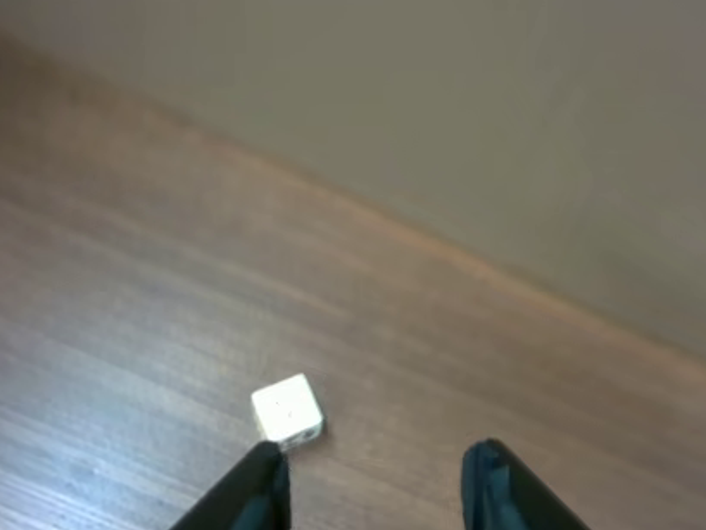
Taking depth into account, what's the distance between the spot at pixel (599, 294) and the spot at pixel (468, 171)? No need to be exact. Roughly 0.13 metres.
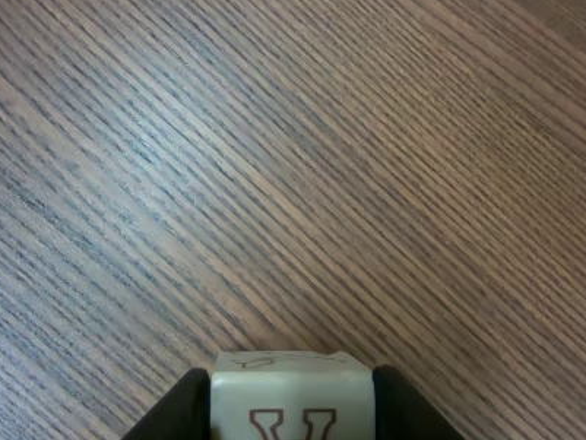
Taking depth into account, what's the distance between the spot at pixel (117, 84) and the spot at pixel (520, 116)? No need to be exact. Roughly 0.11 metres.
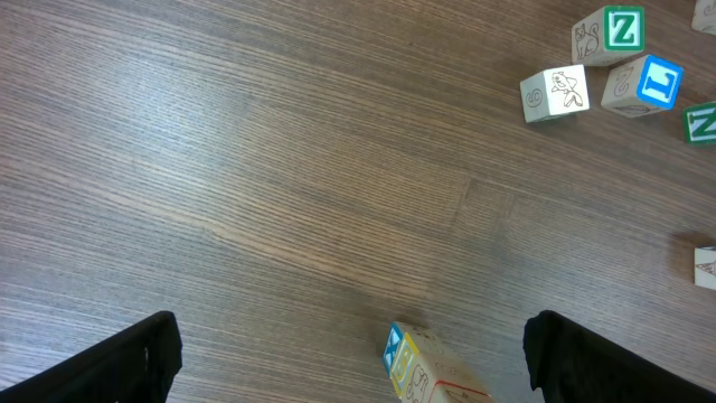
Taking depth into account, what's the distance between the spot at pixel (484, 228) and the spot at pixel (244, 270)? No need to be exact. Roughly 0.17 metres.
